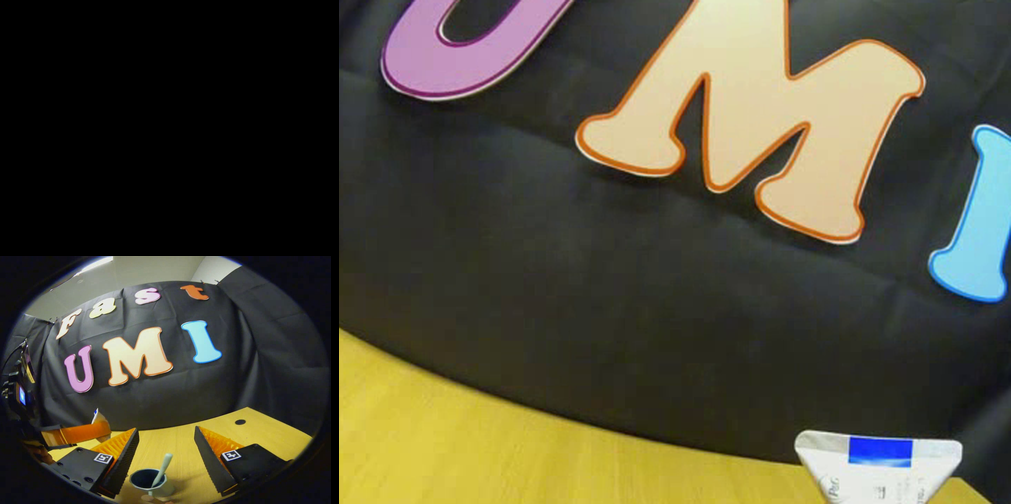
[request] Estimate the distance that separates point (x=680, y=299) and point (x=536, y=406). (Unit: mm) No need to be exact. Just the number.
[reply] 231
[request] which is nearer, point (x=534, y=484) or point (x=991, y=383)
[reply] point (x=534, y=484)
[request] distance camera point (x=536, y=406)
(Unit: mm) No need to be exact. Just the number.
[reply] 503
